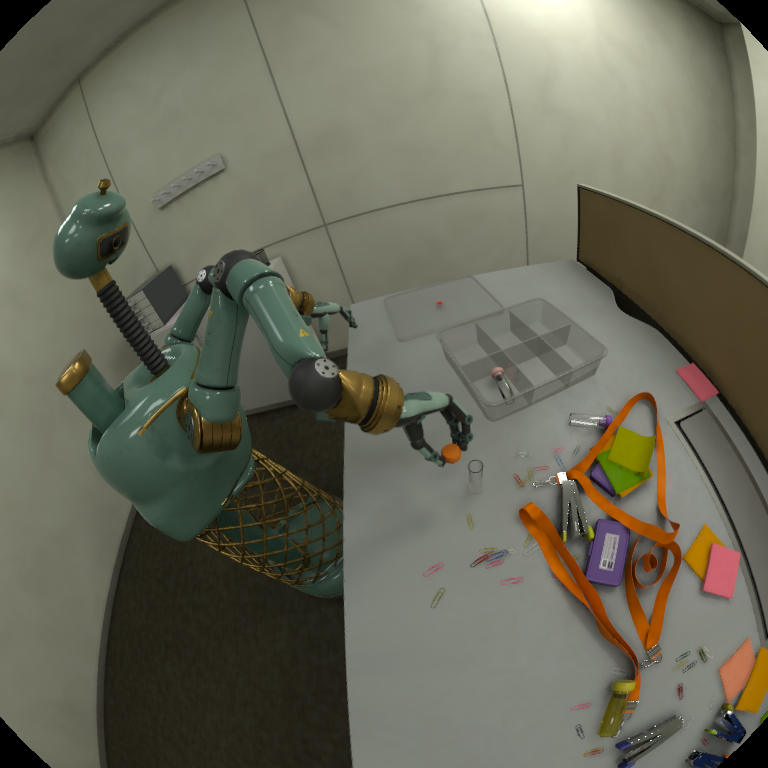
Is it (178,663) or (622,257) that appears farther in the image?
(178,663)

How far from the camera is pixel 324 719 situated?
0.607m

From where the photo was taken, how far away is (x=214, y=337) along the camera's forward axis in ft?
1.195

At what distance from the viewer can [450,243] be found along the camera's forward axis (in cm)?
161.8

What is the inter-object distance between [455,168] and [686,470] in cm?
163.2

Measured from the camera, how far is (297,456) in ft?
5.126

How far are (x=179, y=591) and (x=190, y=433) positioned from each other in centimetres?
142.8

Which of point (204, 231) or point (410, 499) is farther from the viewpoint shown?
point (204, 231)

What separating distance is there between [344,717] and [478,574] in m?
0.992

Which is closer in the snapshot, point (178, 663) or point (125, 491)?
point (125, 491)

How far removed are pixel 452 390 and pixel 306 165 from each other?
141.9 cm

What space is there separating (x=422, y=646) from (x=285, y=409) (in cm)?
171.2

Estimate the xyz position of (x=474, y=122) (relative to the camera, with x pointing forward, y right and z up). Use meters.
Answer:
(1.128, 0.468, 1.353)

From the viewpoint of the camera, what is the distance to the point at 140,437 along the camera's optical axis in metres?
0.378

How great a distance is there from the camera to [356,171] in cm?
131.3

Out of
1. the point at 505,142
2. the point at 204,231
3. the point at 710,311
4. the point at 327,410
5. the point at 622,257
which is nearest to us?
the point at 327,410

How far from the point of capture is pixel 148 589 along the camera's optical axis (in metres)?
1.078

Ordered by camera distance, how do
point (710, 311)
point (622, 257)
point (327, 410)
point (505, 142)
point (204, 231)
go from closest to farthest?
point (327, 410)
point (710, 311)
point (622, 257)
point (505, 142)
point (204, 231)

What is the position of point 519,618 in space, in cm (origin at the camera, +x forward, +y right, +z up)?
(28.9, 17.6, -30.5)

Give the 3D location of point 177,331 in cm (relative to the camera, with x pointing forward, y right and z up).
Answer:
(60.9, -49.3, 12.5)

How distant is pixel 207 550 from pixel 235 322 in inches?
57.53

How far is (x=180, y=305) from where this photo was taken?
5.143ft

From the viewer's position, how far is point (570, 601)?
0.280 m
